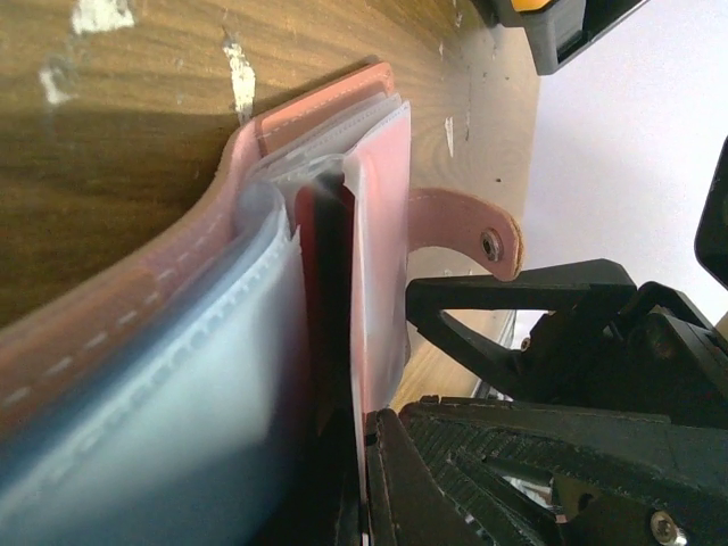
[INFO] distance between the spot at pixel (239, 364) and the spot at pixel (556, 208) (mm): 620
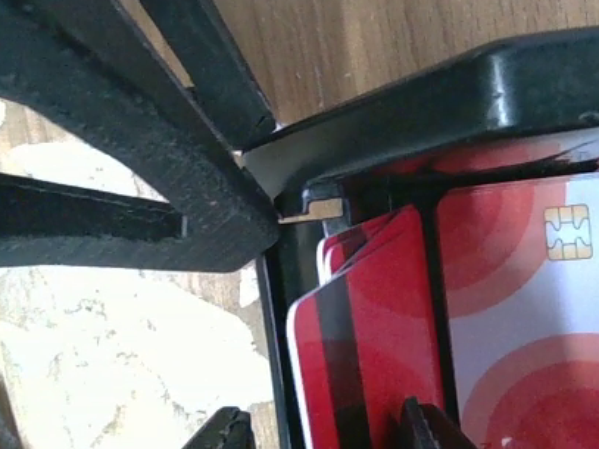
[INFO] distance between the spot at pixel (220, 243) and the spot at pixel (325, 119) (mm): 28
